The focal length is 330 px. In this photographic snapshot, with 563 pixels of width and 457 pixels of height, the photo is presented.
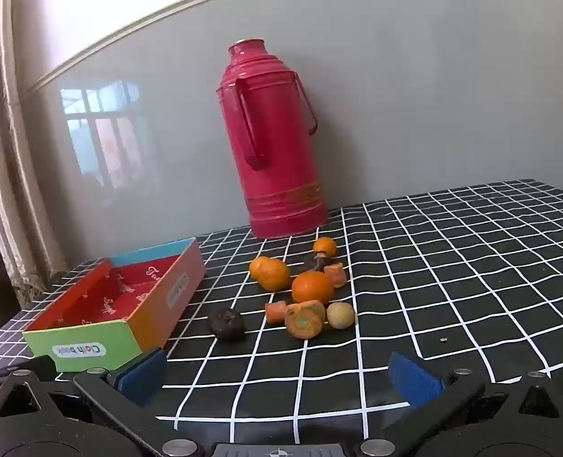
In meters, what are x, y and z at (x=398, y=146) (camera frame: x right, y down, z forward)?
(0.235, -0.170, 0.646)

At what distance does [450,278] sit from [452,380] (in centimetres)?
27.0

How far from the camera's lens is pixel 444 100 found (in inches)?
23.87

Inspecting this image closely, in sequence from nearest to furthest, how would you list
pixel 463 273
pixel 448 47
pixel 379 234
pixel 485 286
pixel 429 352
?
pixel 429 352 < pixel 485 286 < pixel 463 273 < pixel 379 234 < pixel 448 47

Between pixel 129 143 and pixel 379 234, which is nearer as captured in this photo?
pixel 379 234

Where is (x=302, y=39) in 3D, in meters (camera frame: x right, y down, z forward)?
(0.043, -0.387, 0.613)

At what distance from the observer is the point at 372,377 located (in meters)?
0.212

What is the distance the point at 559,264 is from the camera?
0.276 m

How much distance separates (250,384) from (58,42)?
957 mm

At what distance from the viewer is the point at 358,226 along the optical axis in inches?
21.25

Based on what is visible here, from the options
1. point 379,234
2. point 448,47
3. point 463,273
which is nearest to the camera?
point 463,273

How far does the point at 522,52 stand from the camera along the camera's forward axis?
1.774 feet

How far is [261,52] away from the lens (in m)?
0.531

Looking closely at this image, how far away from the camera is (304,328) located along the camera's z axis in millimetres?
273

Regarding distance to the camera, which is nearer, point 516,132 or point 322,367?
point 322,367

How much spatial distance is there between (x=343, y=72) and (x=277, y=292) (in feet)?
1.559

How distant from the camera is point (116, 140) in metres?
0.714

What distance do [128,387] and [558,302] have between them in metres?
0.323

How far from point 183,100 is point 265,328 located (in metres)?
0.555

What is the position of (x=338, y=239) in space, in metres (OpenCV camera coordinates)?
(0.086, 0.015, 0.507)

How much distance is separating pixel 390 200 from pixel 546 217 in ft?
1.007

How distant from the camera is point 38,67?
0.688 m

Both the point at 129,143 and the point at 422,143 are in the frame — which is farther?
the point at 129,143
